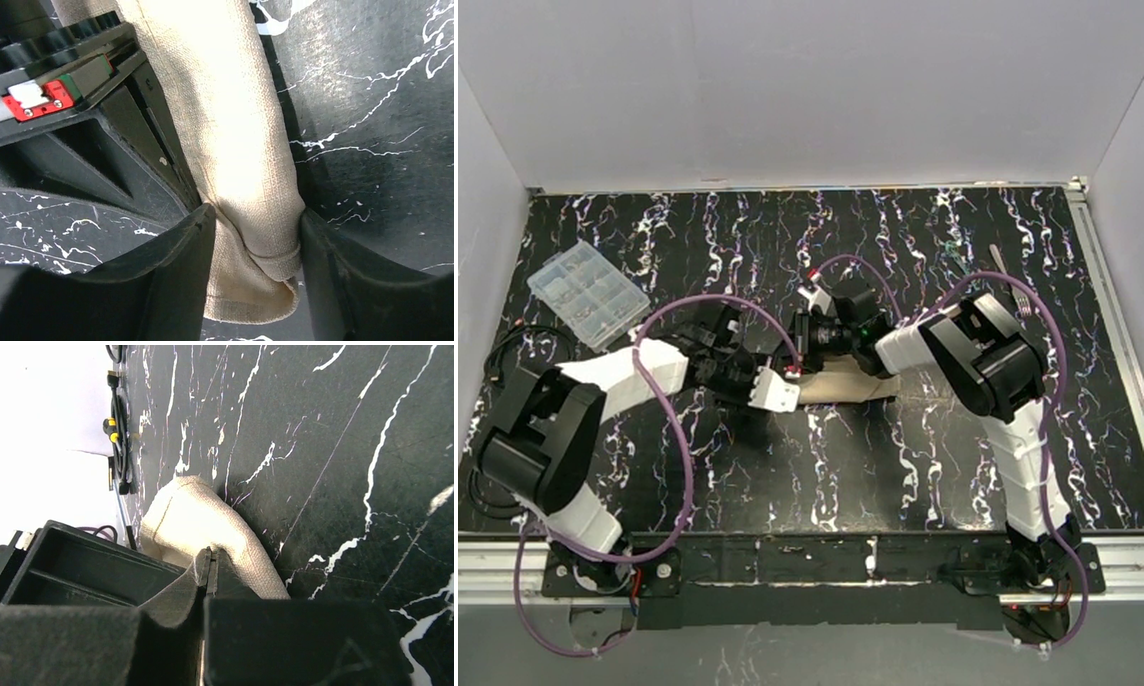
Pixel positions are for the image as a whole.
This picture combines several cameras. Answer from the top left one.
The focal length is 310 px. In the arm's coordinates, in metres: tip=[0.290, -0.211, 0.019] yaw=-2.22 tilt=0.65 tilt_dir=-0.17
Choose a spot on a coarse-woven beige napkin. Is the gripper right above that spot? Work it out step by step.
Coarse-woven beige napkin: at (224, 106)
Spot straight below the gripper: (255, 209)
Gap right in the picture: about -0.013 m
Gap up in the picture: about 0.049 m
Picture right, in the arm's axes = (cos(yaw), sin(yaw)) = (cos(-2.22), sin(-2.22)) = (-0.605, -0.797)
Picture up, in the arm's axes = (-sin(yaw), cos(yaw)) = (0.797, -0.605)
Move = gap right * picture right + gap up * picture up = -0.013 * (-0.605, -0.797) + 0.049 * (0.797, -0.605) = (0.047, -0.019) m
New position = tip + move = (0.290, -0.211) + (0.047, -0.019) = (0.337, -0.230) m
Distance to move = sqrt(0.047^2 + (-0.019)^2) = 0.051 m
Lined up (within 0.02 m)? 0.051 >= 0.02, so no
